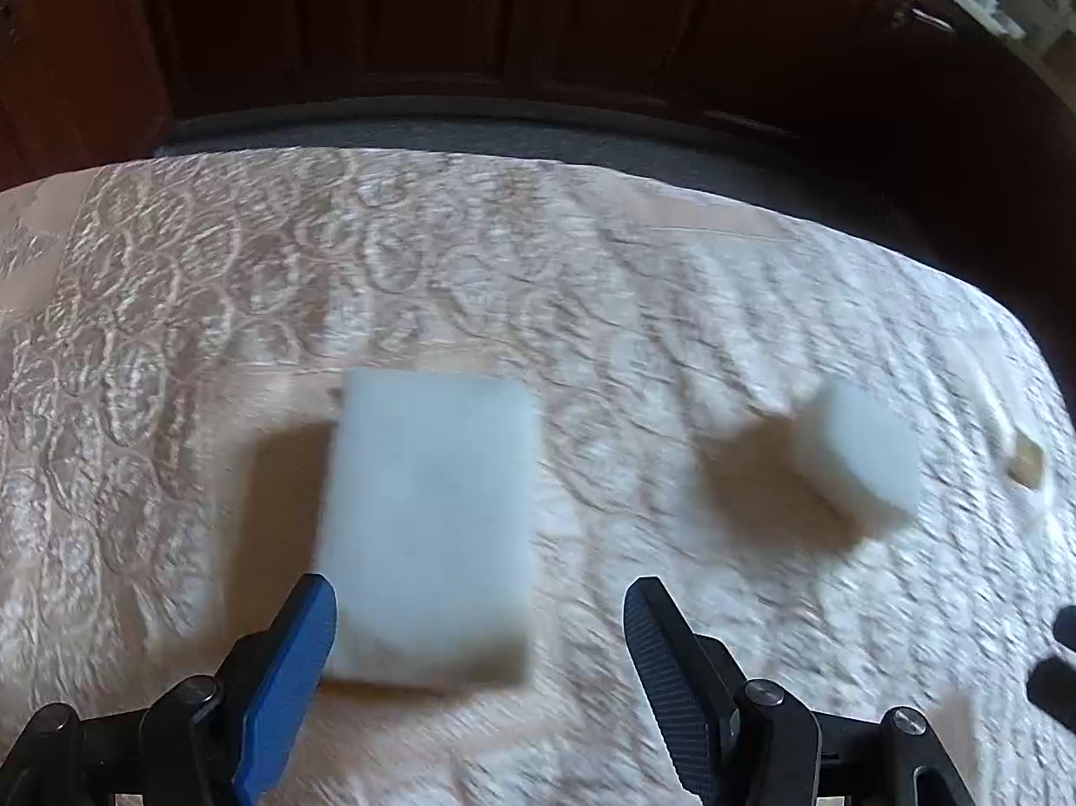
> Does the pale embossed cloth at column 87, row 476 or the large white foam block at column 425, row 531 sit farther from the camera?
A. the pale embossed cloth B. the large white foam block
A.
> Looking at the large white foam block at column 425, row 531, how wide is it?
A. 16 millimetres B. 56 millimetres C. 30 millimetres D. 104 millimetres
B.
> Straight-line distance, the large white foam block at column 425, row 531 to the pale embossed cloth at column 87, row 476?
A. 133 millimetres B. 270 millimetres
A.
